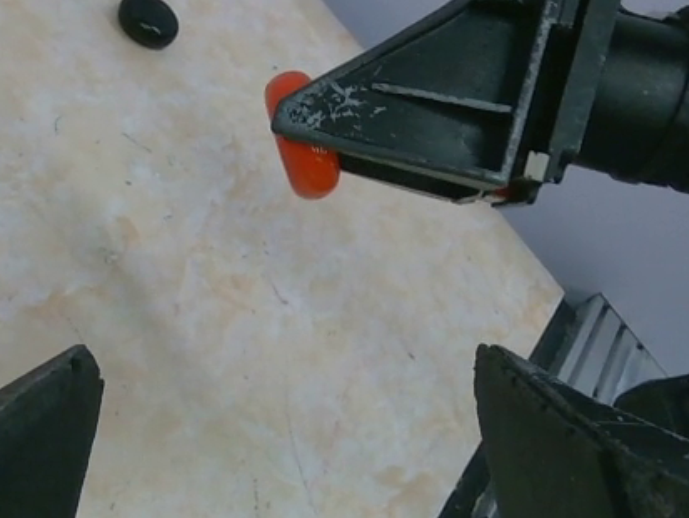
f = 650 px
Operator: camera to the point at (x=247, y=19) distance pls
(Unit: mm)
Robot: 622 mm, roughly.
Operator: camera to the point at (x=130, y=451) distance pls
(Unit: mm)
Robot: 328 mm, roughly.
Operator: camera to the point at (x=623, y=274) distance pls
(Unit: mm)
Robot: 757 mm, roughly.
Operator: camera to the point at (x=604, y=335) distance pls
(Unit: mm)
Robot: 736 mm, roughly.
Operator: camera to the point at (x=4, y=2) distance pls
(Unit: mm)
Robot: 434 mm, roughly.
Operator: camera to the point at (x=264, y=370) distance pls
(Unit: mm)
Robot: 414 mm, roughly.
